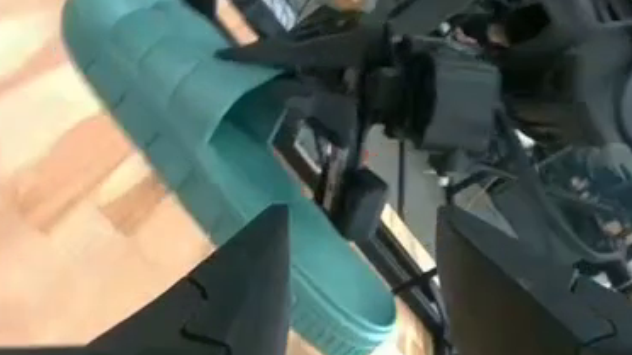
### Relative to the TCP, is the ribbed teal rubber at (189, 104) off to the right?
No.

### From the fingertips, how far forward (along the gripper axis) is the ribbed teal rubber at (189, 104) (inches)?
About 5.9 in.

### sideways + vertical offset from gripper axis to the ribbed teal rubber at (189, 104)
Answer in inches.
Left: 2.9 in; down: 0.9 in.

